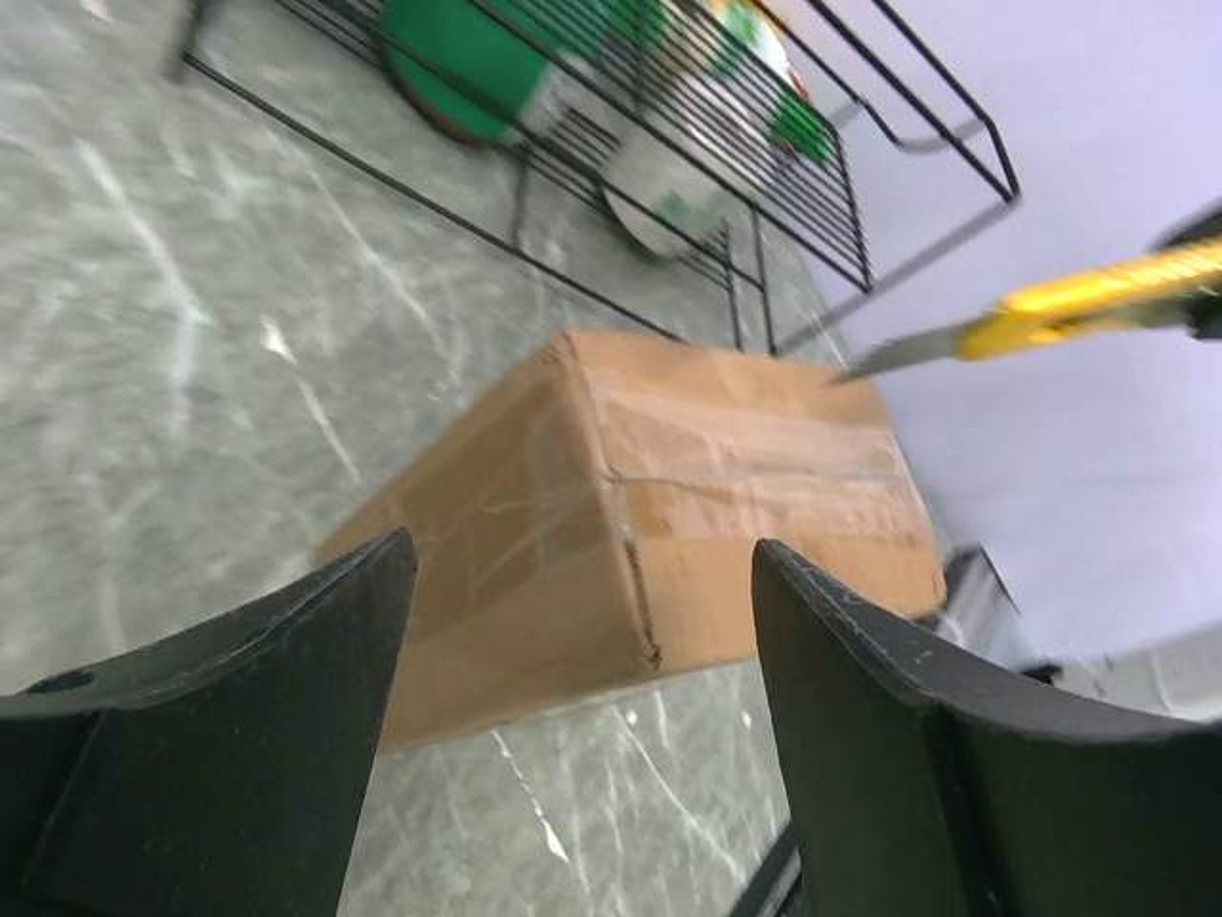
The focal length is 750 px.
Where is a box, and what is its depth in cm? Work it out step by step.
Location: (587, 516)
Edge pixels: (570, 332), (660, 676)
Apparent span = √((660 − 570)² + (676 − 332)²) = 356 px
Real span ≈ 9.7 cm
Distance from the camera = focal length × real span ÷ apparent span = 750 × 9.7 ÷ 356 = 20.4 cm
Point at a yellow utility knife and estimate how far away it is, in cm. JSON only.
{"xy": [1169, 287], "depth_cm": 16.2}
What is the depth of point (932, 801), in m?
0.066
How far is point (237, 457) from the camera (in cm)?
35.3
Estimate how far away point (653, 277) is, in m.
0.623
